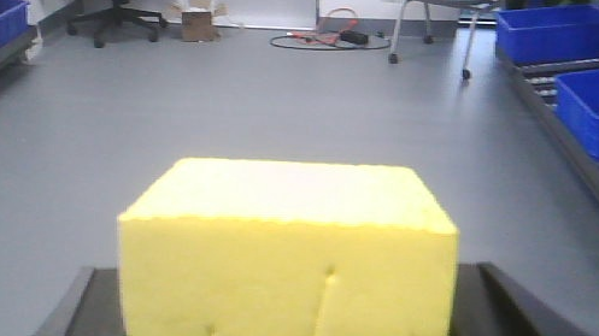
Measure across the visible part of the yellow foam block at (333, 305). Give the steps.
True size ≈ 4.9 cm
Opposite edges: (121, 305), (452, 305)
Apparent size = 452 - 121 = 331 px
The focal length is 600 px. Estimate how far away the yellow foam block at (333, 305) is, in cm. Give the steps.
Distance from the camera = focal length * true size / apparent size = 600 * 4.9 / 331 = 8.9 cm
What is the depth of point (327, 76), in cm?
315.7
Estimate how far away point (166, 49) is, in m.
3.491
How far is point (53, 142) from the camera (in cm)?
238.2
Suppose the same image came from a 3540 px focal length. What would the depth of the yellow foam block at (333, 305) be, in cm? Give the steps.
Distance from the camera = focal length * true size / apparent size = 3540 * 4.9 / 331 = 52.4 cm
